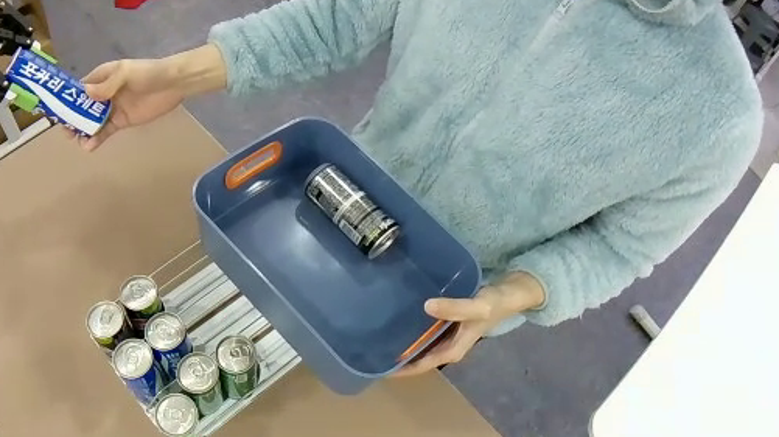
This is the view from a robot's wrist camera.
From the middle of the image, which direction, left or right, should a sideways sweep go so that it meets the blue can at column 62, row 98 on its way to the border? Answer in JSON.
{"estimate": "left"}
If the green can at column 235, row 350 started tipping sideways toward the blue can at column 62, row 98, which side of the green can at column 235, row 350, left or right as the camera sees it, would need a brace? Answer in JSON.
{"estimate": "left"}
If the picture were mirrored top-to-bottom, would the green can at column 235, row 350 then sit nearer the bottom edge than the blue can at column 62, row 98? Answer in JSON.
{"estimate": "no"}
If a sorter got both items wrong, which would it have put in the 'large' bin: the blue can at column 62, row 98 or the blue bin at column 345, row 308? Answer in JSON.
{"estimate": "the blue can"}
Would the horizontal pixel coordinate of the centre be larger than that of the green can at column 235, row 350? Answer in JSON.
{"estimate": "yes"}
